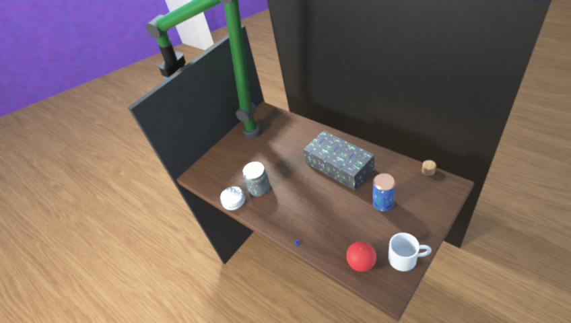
- Determine whether the point at (534,177) is positioned farther from the camera than the jar at (256,179). Return a boolean.
- True
- From the camera, how far is the can at (232,198)?
- Roughly 1.31 m
- camera distance: the mug at (405,249) less than the point at (215,81)? Return a boolean.
- True
- Compute the depth difference, the point at (552,149) minus the point at (141,122).
- Roughly 0.89 m
- Determine whether the cylinder at (428,167) is positioned at a distance of less than 1.8 m from the camera. Return a boolean.
- True
- I'm wondering how far the point at (141,122) is from the cylinder at (428,167).
- Roughly 0.98 m
- please estimate depth for the point at (297,196)
- Roughly 1.31 m
- Tell me how far into the scene the point at (241,194) sits, measured from the camera.
- Roughly 1.31 m
